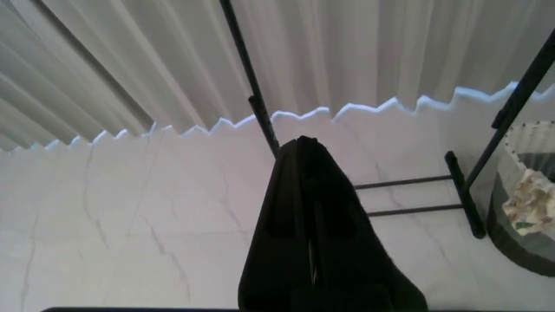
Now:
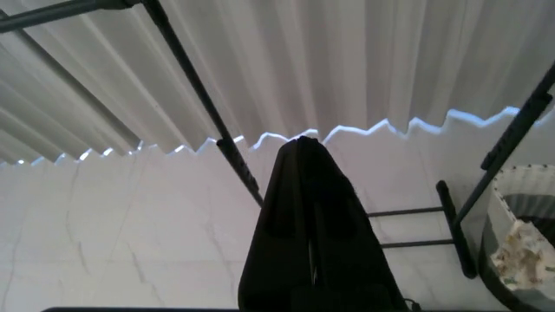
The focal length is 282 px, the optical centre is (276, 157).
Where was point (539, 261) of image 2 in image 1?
[550, 199]
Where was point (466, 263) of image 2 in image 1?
[475, 225]
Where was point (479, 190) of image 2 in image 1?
[489, 152]
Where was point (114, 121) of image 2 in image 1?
[129, 102]
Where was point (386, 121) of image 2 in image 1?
[395, 99]
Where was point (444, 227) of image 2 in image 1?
[453, 193]
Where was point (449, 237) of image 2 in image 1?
[458, 202]
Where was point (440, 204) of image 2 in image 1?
[448, 173]
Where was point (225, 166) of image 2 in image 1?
[239, 144]
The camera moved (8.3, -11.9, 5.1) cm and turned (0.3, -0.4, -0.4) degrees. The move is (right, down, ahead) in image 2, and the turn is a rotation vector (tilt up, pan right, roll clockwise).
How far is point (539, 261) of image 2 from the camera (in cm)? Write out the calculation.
Same point in image 1: (550, 199)
Lens distortion: small
Without the rotation = (550, 199) rotated by (-0.3, 0.4, 0.4) degrees = (554, 203)
Disparity in y = 203 - 261 = -58 px
Pixels from centre = 203 - 157 = 46 px
Depth = (focal length × move down - pixels from centre × move ahead) / disparity = (282 × (-11.9) - 46 × 5.1) / (-58) = (-3355.8 - 234.6) / (-58) = -3590.4 / (-58) = 61.9 cm
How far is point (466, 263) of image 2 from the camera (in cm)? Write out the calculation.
Same point in image 1: (475, 225)
Lens distortion: small
Without the rotation = (475, 225) rotated by (-0.3, 0.4, 0.4) degrees = (478, 228)
Disparity in y = 228 - 263 = -35 px
Pixels from centre = 228 - 157 = 71 px
Depth = (focal length × move down - pixels from centre × move ahead) / disparity = (282 × (-11.9) - 71 × 5.1) / (-35) = (-3355.8 - 362.1) / (-35) = -3717.9 / (-35) = 106.2 cm
